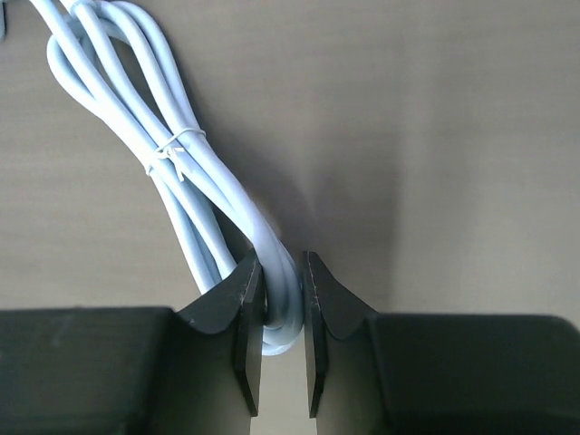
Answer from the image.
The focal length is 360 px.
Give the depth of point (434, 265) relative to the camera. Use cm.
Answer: 14 cm.
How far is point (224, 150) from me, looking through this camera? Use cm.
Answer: Around 16 cm.
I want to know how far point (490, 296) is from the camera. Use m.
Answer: I'd estimate 0.13 m.
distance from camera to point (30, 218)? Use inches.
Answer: I'd estimate 8 in.
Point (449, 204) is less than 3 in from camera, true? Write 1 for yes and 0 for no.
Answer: 0
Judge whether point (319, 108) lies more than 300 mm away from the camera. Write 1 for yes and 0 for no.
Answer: 0
